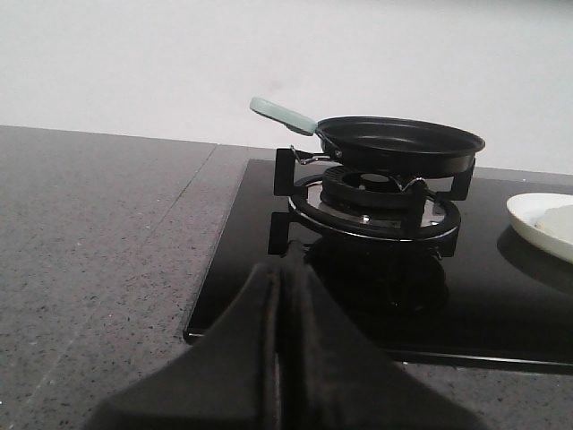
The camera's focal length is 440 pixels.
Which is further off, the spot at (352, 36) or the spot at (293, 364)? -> Looks like the spot at (352, 36).
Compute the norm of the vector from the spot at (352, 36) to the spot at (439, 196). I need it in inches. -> Around 12.2 inches.
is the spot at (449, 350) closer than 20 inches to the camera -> Yes.
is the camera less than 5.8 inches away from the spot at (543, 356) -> No.
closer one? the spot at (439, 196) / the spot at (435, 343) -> The spot at (435, 343) is in front.
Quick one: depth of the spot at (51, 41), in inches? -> The spot at (51, 41) sits about 26.5 inches away.
